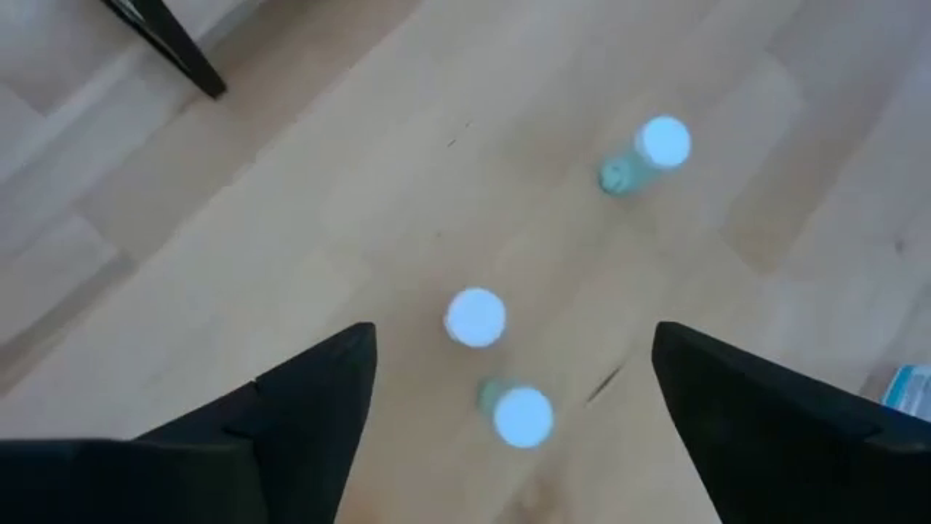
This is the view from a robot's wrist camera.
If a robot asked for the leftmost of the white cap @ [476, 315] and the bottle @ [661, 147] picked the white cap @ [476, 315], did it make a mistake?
No.
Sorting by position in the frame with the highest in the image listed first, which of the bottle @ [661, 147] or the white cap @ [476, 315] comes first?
The bottle.
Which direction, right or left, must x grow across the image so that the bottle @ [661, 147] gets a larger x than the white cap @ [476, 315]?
Right.
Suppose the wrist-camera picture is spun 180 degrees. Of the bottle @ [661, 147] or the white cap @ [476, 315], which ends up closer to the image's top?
The white cap.
